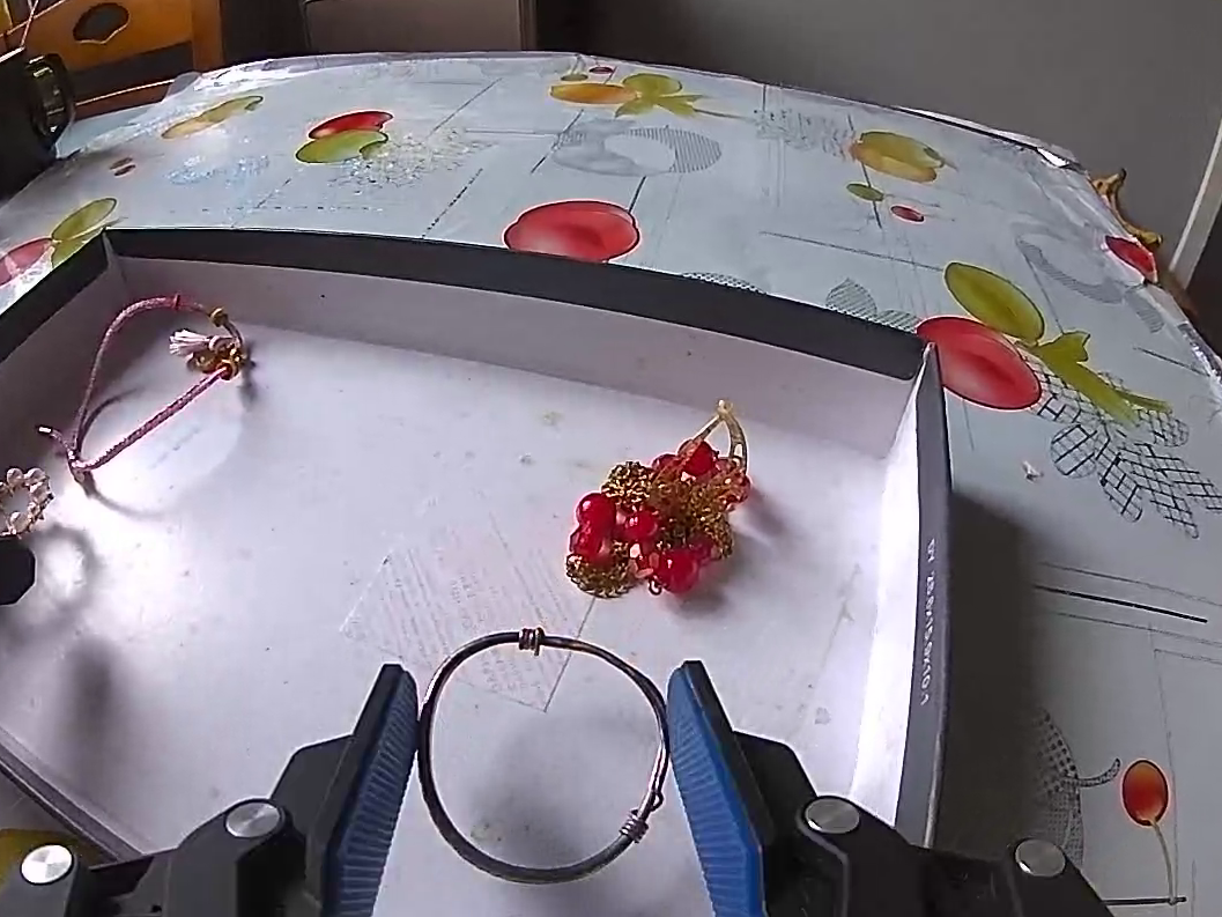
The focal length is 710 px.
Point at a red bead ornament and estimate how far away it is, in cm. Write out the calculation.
Pixel: (657, 523)
Edges: (571, 579), (746, 471)
Span in the image = sqrt((746 - 571)**2 + (579 - 471)**2) = 206 px
Actual span ~ 5.0 cm
Distance from the camera = focal length * actual span / span in the image = 710 * 5.0 / 206 = 17.2 cm
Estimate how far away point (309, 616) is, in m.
0.16
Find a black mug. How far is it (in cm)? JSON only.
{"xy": [8, 111], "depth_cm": 38.2}
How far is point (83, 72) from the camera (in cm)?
61.4
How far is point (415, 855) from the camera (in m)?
0.12
